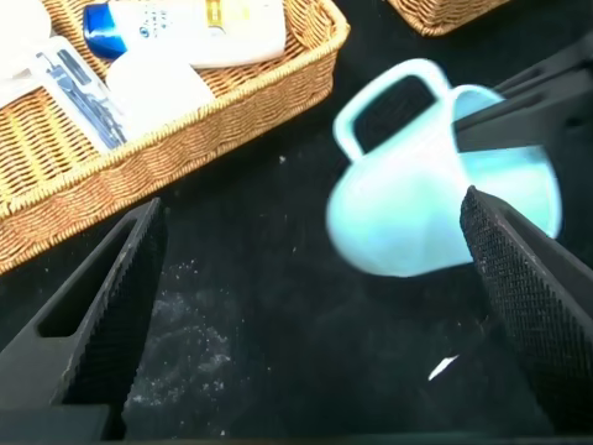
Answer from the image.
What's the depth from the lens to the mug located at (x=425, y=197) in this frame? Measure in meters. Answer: 0.19
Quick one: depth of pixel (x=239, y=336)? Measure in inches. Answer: 11
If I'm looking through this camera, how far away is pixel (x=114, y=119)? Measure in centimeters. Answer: 30
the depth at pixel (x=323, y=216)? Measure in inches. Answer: 13
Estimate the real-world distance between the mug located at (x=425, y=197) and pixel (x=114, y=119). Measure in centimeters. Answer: 24
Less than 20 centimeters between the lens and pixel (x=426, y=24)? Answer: nope
